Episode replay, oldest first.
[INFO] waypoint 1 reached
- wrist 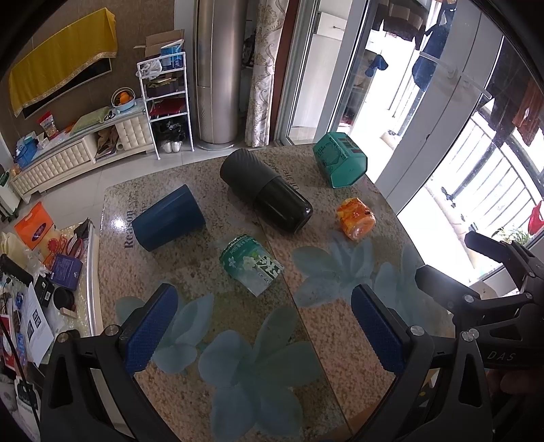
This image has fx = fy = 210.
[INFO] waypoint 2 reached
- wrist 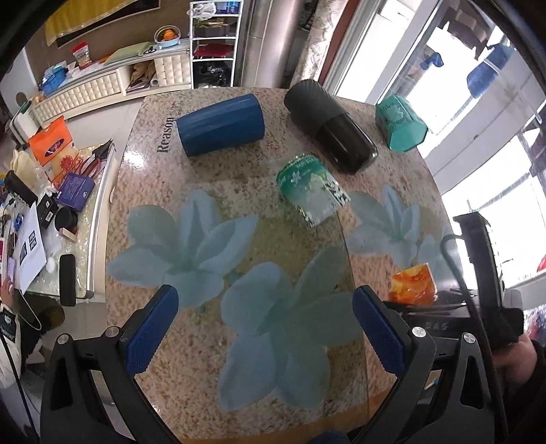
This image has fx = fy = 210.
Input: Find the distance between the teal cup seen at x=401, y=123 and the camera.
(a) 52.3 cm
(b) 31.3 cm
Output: (b) 31.3 cm
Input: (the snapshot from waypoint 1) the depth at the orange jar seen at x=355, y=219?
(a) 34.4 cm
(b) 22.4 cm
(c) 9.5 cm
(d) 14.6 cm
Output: (a) 34.4 cm
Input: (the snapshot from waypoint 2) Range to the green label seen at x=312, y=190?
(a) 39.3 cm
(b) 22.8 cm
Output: (b) 22.8 cm
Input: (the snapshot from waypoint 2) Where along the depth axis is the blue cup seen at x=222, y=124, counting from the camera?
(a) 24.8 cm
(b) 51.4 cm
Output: (a) 24.8 cm
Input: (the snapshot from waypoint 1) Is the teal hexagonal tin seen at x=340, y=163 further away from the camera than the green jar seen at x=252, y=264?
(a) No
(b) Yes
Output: (b) Yes
